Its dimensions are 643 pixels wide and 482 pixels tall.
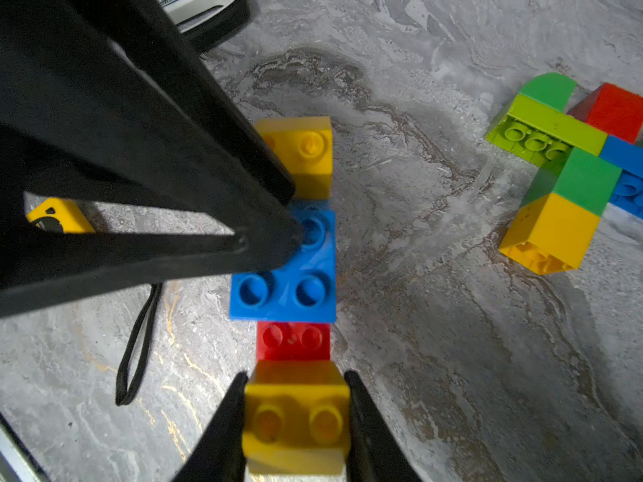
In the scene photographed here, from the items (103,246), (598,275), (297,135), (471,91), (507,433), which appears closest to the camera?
(103,246)

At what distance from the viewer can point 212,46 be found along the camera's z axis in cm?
26.2

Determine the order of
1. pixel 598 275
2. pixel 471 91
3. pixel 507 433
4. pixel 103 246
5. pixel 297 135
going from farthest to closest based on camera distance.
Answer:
pixel 471 91 → pixel 598 275 → pixel 507 433 → pixel 297 135 → pixel 103 246

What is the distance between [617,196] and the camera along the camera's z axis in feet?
0.74

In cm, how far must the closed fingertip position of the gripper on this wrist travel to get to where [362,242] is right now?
14.0

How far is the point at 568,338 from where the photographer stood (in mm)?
208

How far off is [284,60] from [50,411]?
0.34 meters

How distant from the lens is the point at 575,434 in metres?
0.20

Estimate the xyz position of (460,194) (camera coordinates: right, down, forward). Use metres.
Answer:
(0.112, -0.036, 0.231)

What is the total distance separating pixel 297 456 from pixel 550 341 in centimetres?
21.1

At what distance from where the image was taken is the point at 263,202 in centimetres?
6.2

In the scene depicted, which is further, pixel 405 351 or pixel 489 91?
pixel 489 91

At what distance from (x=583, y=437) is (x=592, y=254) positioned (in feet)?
0.38

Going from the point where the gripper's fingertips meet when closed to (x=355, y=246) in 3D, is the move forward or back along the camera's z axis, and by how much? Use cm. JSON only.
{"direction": "forward", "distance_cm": 12.5}

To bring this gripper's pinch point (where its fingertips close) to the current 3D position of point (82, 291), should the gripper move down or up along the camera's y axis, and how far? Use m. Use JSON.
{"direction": "up", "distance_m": 0.038}

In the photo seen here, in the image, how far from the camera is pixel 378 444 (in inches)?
2.61

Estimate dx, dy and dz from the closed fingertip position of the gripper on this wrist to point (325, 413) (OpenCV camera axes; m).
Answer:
(0.009, -0.002, -0.016)

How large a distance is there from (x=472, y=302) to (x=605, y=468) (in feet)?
0.38

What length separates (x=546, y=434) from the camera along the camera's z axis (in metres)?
0.20

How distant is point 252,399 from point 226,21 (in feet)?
1.01

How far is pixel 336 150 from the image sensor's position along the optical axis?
9.41 inches

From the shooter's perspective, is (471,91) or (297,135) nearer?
(297,135)

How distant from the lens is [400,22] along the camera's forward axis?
26.9cm

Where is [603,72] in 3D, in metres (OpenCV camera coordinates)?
(0.243, -0.137, 0.256)

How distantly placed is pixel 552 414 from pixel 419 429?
88mm

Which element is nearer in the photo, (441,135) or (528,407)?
(528,407)

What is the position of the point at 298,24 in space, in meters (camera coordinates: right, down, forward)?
(-0.024, -0.205, 0.269)
